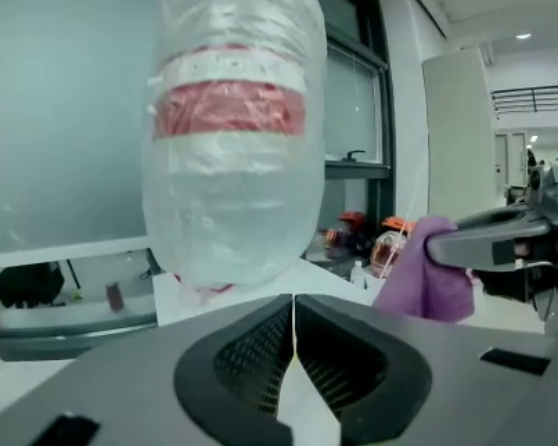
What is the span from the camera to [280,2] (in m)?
0.16

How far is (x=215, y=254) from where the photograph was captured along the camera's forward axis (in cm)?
21.5

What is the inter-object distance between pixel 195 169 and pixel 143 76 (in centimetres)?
72.5

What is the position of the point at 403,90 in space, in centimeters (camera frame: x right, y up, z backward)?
(87.8, 91.2, -114.3)

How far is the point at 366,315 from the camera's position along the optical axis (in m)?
0.09

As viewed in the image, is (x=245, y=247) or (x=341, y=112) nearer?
(x=245, y=247)

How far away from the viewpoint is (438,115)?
101.3cm

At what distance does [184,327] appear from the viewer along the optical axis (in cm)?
8.0

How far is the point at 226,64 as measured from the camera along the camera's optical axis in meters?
0.17

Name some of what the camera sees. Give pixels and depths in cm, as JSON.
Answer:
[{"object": "purple cloth", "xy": [436, 280], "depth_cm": 16.1}]

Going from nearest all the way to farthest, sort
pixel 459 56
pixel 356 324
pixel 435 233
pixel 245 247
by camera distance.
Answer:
pixel 356 324, pixel 435 233, pixel 245 247, pixel 459 56

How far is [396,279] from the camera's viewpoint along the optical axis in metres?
0.19

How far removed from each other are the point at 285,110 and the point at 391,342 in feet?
0.73

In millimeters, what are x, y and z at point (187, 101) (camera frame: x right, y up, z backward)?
(-95, 120, -181)

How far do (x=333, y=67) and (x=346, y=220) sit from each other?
112.2 cm

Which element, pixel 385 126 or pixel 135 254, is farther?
pixel 385 126

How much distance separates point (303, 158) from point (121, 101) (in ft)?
2.43

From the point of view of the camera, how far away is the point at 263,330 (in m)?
0.09
